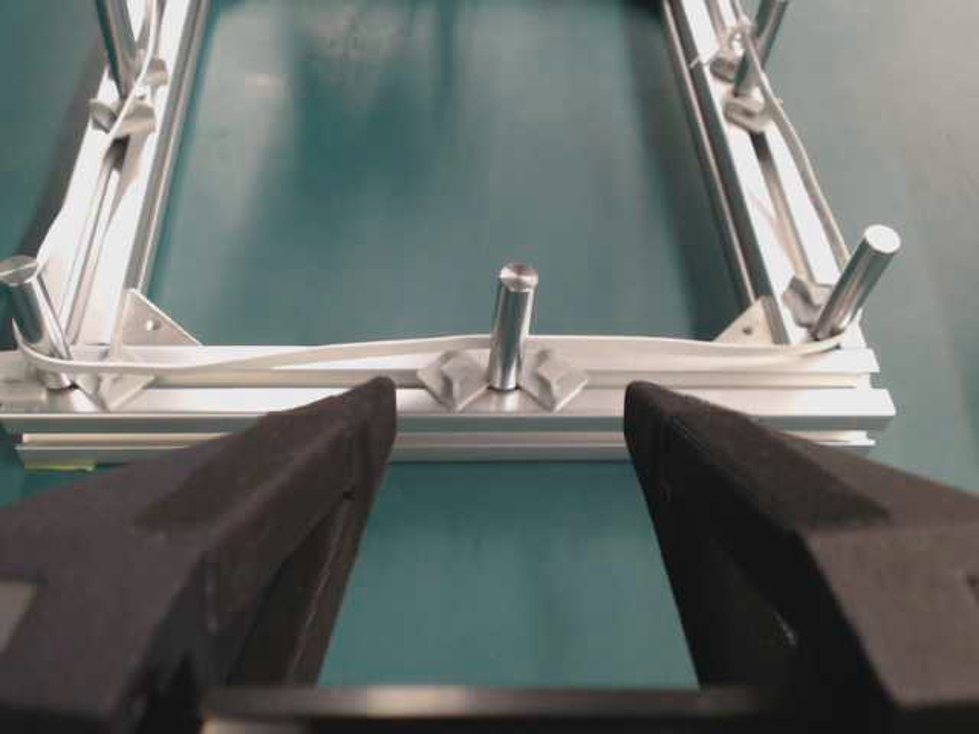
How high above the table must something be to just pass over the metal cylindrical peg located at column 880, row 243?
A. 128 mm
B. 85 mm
B
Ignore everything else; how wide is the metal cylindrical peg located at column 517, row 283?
12 mm
